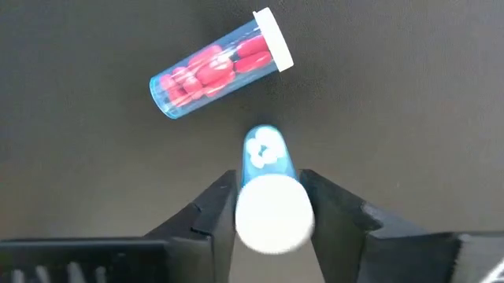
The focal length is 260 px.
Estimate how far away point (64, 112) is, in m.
0.140
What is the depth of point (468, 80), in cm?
13.1
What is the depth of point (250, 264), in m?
0.177
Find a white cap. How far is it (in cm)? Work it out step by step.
Position in the image: (273, 212)
Edges: (274, 174), (274, 253)
Apparent size = 253 - 174 = 79 px
True size: about 2.6 cm
Distance = focal length * true size / apparent size = 260 * 2.6 / 79 = 8.6 cm
